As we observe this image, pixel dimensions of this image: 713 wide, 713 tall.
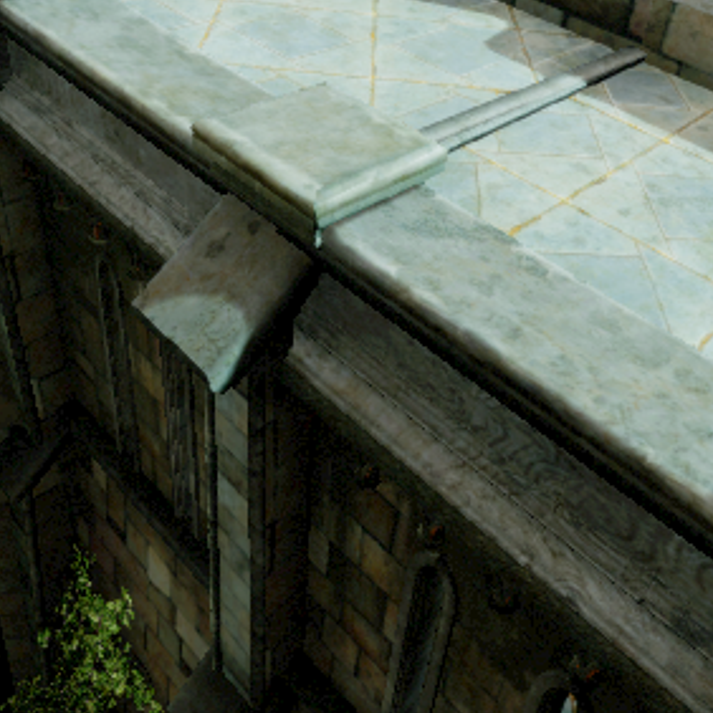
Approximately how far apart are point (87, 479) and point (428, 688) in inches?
204

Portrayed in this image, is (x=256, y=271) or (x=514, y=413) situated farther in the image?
(x=256, y=271)

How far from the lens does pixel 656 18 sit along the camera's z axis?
586 cm

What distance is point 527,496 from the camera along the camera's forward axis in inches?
151

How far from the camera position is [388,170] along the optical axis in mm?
3928

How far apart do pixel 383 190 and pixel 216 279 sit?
1.04 metres

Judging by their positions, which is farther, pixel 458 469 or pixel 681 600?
pixel 458 469

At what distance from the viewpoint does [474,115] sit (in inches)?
198

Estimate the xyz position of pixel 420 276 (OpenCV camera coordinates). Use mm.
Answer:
(306, -383, 3696)

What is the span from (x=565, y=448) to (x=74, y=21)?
4.34m

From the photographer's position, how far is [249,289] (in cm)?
428

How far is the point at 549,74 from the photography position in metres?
5.80

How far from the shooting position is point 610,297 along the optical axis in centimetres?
370

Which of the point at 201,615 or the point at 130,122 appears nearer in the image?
the point at 130,122

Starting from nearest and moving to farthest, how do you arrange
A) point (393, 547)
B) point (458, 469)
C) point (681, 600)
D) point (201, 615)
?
point (681, 600) < point (458, 469) < point (393, 547) < point (201, 615)

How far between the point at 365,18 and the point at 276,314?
3314 mm

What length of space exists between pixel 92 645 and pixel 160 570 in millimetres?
2478

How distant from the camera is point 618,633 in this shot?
357cm

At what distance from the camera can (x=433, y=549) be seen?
16.4ft

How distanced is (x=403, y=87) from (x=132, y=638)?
744cm

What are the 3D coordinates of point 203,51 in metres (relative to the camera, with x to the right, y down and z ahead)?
(-1.01, -2.04, 5.25)

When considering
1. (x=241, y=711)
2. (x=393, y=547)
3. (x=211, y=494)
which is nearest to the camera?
(x=393, y=547)

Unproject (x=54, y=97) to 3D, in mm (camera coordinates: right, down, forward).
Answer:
(-2176, -1922, 5951)
